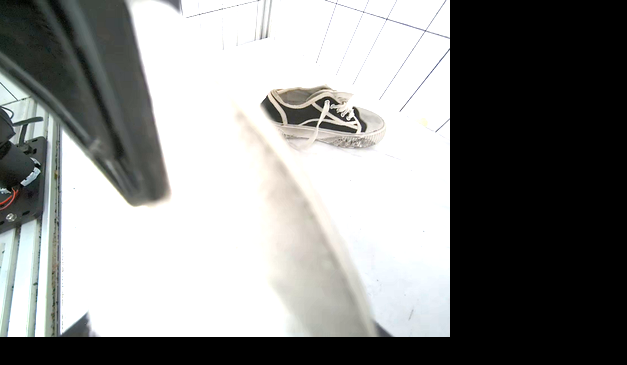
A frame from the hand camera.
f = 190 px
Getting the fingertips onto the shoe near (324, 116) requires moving 177 mm right, 14 mm up and 280 mm forward.
